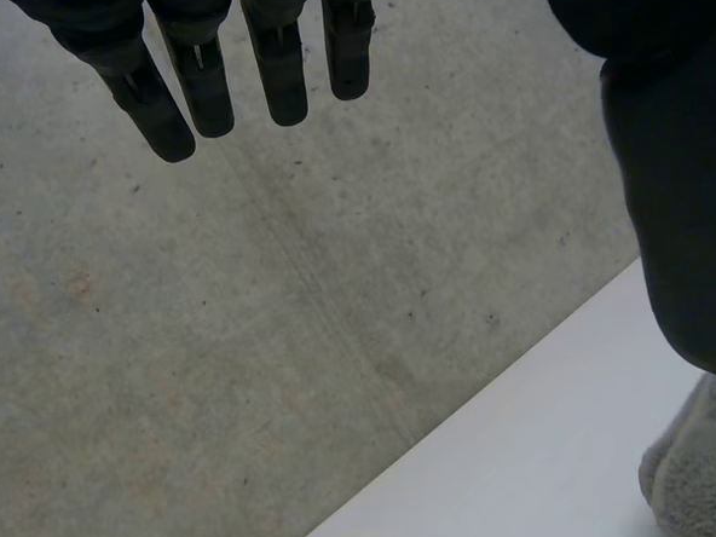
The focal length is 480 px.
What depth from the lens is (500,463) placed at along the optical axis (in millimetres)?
490

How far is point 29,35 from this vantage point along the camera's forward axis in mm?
612

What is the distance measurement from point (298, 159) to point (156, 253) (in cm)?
23.5

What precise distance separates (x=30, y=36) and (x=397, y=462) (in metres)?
0.730

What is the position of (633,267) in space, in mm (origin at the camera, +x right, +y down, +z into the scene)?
(471, -1, 805)

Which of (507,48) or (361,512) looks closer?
(361,512)

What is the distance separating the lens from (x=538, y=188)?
813mm

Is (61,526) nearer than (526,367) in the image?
Yes

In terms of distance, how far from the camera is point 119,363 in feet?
1.861

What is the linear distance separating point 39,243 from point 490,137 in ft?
2.222

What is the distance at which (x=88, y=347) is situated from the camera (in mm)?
561

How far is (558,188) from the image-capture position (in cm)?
82.6

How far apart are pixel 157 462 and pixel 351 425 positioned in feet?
0.795

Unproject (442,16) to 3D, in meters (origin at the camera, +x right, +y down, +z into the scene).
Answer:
(0.145, -0.436, 0.822)

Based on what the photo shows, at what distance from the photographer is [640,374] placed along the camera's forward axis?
1.614 ft

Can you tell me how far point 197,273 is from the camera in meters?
0.616

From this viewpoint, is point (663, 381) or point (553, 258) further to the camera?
point (553, 258)

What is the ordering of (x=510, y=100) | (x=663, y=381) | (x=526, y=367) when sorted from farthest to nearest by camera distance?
(x=510, y=100) > (x=526, y=367) > (x=663, y=381)

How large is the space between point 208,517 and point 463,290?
463 mm

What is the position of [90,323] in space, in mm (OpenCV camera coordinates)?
(-321, 66, 567)

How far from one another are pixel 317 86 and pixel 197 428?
1.681 feet

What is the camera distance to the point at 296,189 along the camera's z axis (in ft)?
2.231

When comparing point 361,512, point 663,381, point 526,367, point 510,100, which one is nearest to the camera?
point 663,381
